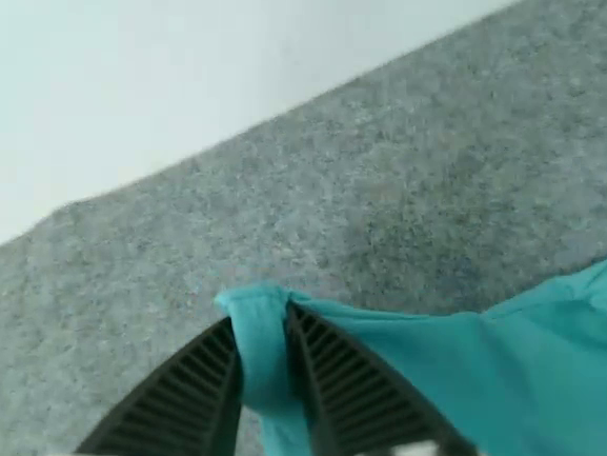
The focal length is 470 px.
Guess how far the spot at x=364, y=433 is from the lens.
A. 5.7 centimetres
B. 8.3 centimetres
B
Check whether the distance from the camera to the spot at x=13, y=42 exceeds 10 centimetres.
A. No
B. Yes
B
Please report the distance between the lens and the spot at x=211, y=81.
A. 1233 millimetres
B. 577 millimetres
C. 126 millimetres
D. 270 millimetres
D
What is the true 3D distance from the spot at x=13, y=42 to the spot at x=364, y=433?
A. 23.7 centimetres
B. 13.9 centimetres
A
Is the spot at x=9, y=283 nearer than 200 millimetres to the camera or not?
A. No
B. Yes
A
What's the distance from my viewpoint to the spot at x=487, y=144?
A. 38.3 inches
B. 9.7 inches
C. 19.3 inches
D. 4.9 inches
B
